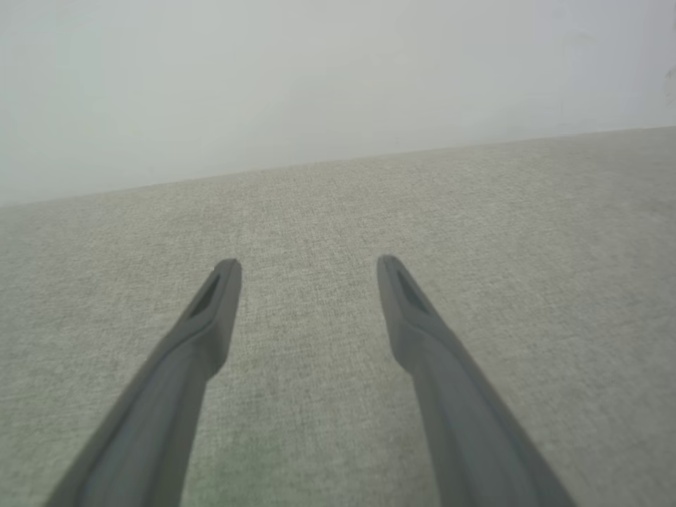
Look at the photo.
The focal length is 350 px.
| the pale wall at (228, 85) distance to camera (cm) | 44.1 |
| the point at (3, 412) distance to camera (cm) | 12.5 |
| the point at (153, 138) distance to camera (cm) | 46.3 |
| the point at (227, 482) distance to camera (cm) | 10.8 |
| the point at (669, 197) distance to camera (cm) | 23.5 |
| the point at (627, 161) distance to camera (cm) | 29.2 |
